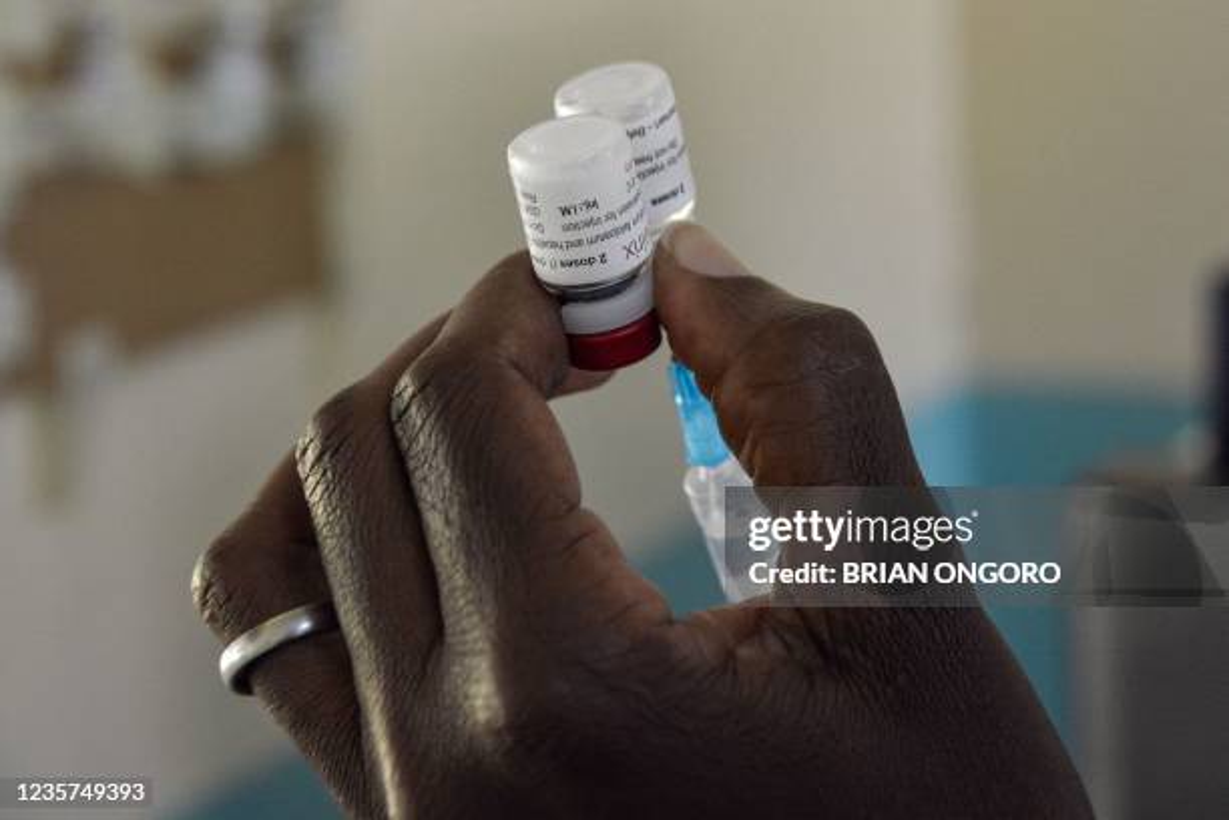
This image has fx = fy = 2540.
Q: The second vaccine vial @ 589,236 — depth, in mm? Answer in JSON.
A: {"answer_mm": 360}
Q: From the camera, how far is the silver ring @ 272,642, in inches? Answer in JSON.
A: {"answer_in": 13.7}
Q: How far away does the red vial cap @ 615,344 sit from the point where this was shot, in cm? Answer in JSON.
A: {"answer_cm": 36.9}
